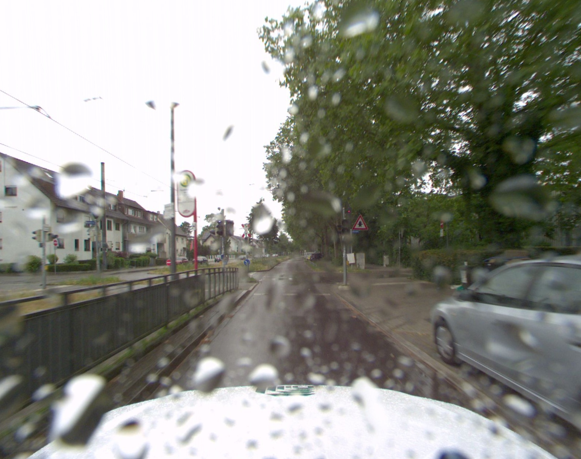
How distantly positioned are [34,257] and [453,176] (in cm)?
3599

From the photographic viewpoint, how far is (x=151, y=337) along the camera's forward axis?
210 inches

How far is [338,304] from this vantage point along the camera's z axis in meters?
10.8

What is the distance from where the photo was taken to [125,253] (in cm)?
4639

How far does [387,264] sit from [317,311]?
84.1 ft

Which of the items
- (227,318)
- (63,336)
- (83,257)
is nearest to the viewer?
(63,336)

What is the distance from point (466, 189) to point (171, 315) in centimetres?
1226

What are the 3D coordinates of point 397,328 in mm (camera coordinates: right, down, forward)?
(2086, 1932, 6938)

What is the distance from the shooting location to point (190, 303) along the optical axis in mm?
7593

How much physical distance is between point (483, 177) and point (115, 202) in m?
48.5

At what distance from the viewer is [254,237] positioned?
31.9 metres

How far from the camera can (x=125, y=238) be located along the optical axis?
170ft

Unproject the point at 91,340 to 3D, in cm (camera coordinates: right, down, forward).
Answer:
(-216, 120, 372)

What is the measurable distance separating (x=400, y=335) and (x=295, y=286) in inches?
408

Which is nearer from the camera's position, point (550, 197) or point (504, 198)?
point (504, 198)

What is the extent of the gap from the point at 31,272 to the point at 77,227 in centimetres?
872

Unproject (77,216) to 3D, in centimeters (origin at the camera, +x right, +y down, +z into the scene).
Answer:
(-2442, -139, 3989)

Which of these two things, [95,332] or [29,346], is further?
[95,332]

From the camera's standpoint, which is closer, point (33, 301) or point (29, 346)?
point (29, 346)

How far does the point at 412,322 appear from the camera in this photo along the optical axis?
7.43 meters

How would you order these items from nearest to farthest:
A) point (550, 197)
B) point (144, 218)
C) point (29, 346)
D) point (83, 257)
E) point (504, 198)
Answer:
1. point (29, 346)
2. point (504, 198)
3. point (550, 197)
4. point (83, 257)
5. point (144, 218)

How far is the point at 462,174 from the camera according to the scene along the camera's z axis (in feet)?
47.6

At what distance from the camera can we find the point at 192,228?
353 inches
